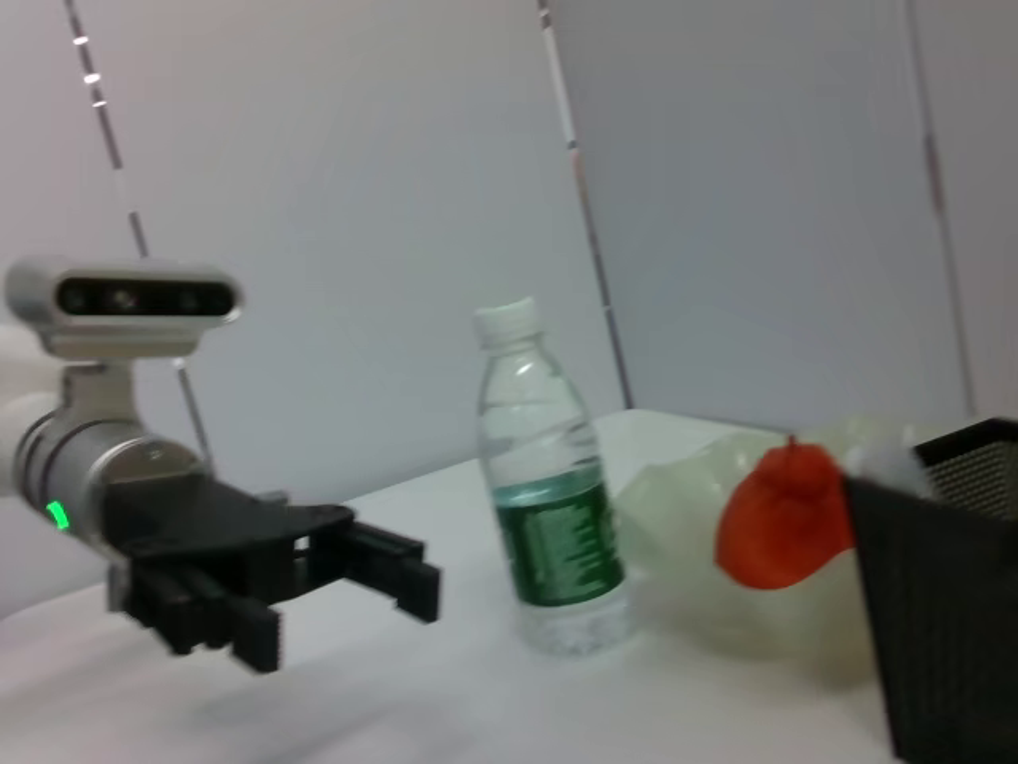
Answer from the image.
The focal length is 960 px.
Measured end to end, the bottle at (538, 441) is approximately 17.6 cm.
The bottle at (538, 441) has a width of 5.7 cm.
